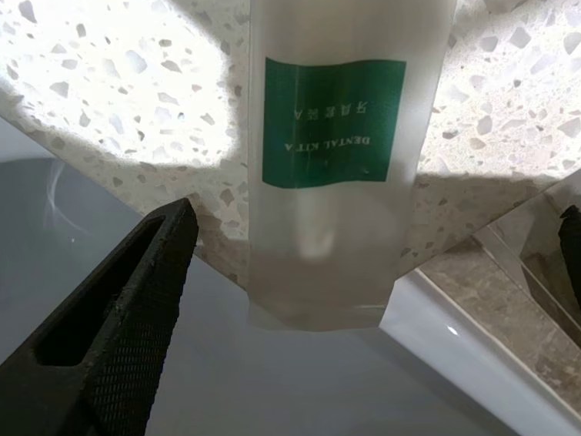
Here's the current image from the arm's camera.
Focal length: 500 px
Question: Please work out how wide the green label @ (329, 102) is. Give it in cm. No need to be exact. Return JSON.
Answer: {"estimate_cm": 3}

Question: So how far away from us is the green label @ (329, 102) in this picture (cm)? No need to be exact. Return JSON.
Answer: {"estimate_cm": 10}

